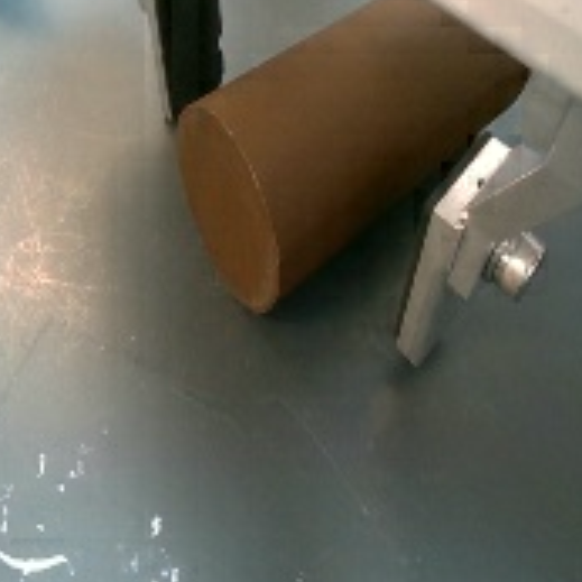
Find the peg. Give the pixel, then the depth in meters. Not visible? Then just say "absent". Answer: (358, 146), 0.120 meters
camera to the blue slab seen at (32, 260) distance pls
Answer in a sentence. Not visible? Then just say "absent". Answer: absent
